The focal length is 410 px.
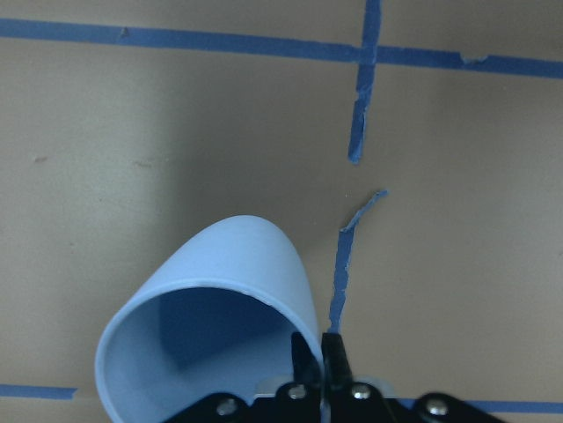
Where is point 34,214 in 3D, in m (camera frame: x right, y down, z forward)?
(-0.156, 0.002, 0.253)

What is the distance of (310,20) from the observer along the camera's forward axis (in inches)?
8.95

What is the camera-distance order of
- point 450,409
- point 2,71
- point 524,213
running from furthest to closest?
point 524,213 > point 2,71 > point 450,409

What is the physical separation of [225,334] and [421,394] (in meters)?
0.168

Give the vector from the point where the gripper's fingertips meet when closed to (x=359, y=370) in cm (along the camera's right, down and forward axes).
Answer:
(4.1, 5.5, 13.0)

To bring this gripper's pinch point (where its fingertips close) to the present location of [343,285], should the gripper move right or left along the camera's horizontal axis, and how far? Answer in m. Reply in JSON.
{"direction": "right", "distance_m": 0.027}

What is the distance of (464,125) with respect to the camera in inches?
9.66

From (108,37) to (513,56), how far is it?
23.1cm

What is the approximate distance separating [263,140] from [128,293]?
13.4cm

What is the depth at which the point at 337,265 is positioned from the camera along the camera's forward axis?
0.878 ft

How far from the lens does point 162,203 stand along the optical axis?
253 millimetres

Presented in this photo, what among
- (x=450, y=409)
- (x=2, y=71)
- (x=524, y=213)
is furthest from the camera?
(x=524, y=213)

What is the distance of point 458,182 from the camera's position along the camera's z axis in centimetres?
25.5

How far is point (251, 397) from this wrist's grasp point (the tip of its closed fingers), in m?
0.045

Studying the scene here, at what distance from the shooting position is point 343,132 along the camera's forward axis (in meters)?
0.244

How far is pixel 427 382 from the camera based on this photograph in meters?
0.295

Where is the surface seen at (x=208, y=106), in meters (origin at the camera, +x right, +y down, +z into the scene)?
(-0.045, -0.061, 0.238)

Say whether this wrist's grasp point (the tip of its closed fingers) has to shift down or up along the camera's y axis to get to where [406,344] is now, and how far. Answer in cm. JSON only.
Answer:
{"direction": "down", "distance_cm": 3.5}

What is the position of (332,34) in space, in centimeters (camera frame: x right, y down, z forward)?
(2.6, -9.9, 23.0)

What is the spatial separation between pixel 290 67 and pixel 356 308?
161mm

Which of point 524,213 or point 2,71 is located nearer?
point 2,71

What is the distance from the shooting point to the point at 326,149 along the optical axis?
0.810 ft

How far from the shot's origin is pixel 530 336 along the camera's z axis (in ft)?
0.941

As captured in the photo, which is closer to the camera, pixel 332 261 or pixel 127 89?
pixel 127 89

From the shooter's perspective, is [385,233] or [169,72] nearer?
[169,72]

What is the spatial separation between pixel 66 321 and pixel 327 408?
0.215m

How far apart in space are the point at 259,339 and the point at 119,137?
143 millimetres
